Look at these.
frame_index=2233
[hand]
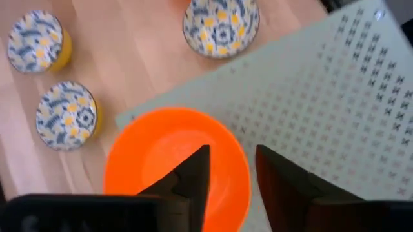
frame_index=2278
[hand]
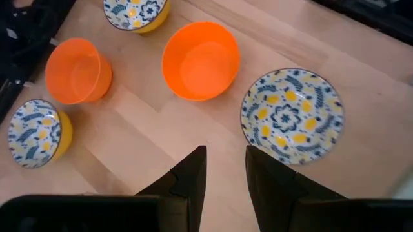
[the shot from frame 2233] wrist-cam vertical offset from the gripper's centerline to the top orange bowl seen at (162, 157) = 4.8 centimetres down
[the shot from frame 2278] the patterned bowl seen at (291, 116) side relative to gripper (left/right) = right
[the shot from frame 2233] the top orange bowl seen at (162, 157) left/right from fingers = 5.4 centimetres to the left
